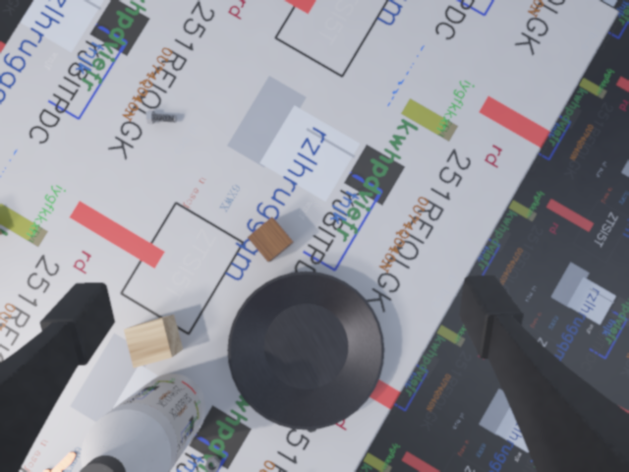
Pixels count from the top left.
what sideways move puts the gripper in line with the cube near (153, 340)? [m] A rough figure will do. 0.14 to the left
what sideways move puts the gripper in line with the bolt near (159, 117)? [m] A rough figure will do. 0.15 to the left
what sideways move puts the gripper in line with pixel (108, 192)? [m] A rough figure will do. 0.20 to the left
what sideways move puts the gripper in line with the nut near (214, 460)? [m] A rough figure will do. 0.09 to the left
